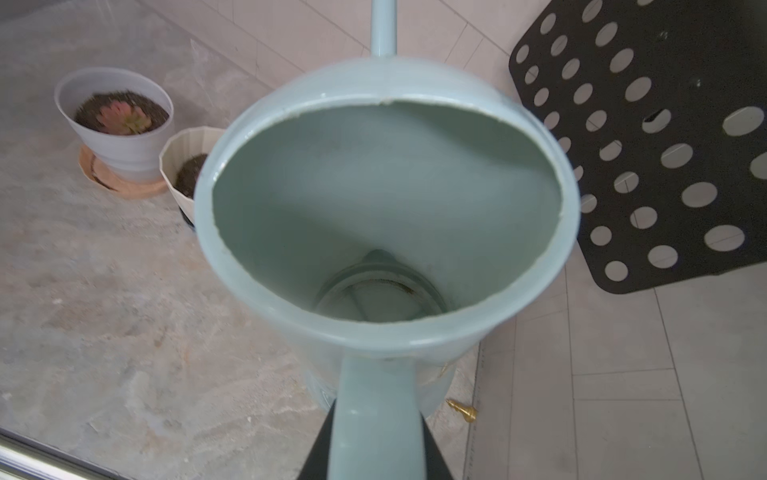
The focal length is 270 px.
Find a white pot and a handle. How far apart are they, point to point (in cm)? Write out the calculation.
White pot: at (129, 154), depth ≈ 40.0 cm
Handle: at (376, 439), depth ≈ 5.3 cm
Offset across the image ≈ 40.2 cm
Depth offset = 40.0 − 5.3 = 34.7 cm
Distance = √(offset across the image² + depth offset²) = √(40.2² + 34.7²) = 53.1 cm
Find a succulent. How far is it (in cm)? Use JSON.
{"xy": [124, 119], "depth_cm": 41.9}
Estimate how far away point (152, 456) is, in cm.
34.9
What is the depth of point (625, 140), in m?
0.31
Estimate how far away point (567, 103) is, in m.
0.37
